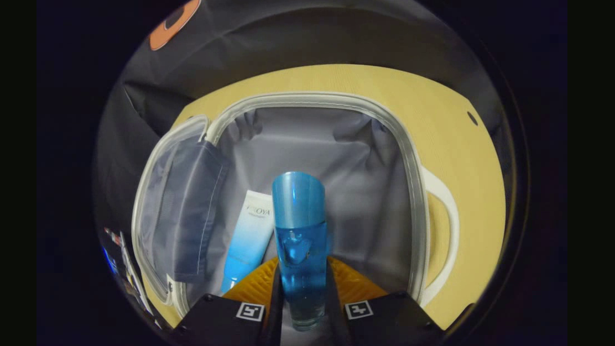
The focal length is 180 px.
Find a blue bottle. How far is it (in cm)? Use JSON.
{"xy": [300, 247], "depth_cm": 10.9}
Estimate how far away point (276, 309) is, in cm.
7.8
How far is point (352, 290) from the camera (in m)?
0.09
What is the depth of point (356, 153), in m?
0.21
